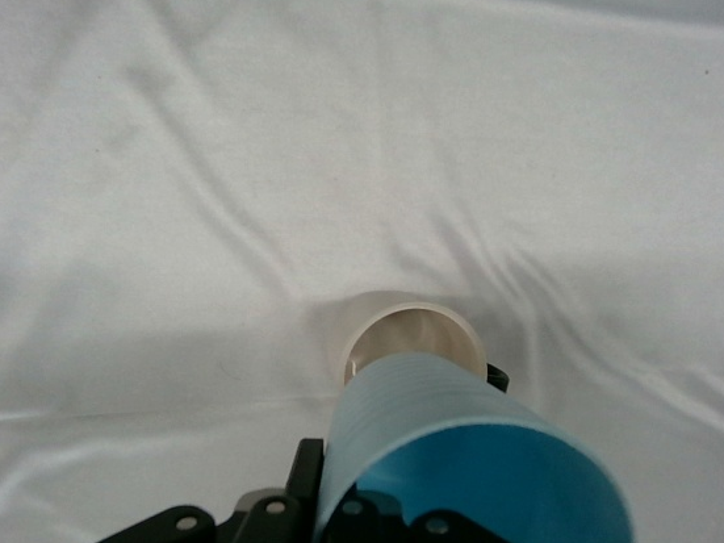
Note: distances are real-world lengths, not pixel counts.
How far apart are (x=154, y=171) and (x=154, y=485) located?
229 millimetres

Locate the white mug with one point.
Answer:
(410, 342)

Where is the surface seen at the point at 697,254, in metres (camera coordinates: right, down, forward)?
(0.287, -0.014, 0.436)

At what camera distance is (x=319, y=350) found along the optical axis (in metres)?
0.385

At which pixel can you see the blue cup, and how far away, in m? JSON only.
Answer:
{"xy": [460, 475], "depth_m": 0.190}

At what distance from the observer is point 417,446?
19.5 centimetres

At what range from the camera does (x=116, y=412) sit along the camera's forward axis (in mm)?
360

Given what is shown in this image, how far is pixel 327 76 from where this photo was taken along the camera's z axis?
1.205 feet

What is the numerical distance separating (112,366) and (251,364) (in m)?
0.097

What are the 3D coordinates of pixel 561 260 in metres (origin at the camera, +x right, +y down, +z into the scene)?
(0.162, -0.008, 0.414)

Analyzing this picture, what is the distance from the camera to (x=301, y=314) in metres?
0.379

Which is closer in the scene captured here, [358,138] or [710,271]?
[358,138]

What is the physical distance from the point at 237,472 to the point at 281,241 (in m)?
0.179

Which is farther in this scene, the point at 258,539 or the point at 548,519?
the point at 548,519

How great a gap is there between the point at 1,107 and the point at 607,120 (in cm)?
43.7

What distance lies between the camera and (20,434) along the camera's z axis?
349 mm

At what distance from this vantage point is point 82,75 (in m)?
0.338

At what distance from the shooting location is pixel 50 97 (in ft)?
1.100

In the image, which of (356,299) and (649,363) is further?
(649,363)
